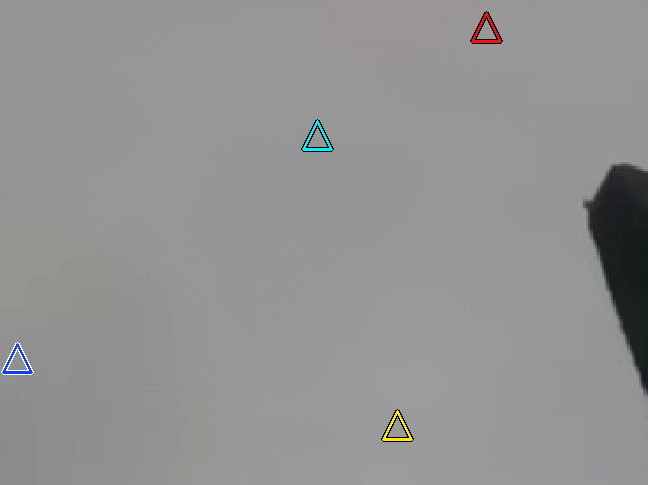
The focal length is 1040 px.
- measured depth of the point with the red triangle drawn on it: 0.45 m
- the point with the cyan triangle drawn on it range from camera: 0.37 m
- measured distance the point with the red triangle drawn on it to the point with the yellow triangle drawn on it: 0.22 m
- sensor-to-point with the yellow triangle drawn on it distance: 0.29 m
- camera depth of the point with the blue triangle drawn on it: 0.28 m
